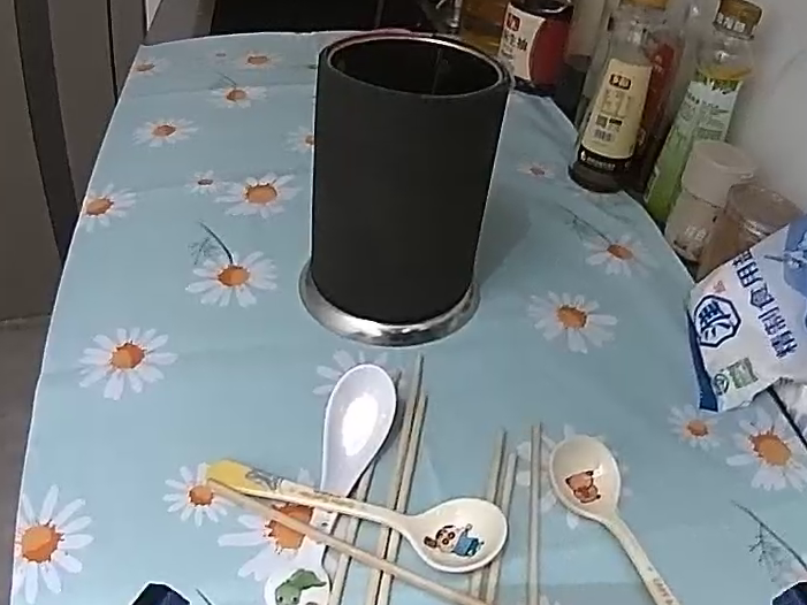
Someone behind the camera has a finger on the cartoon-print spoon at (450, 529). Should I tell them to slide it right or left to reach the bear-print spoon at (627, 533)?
Right.

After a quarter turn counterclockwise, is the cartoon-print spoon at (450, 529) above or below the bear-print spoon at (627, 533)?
Below.

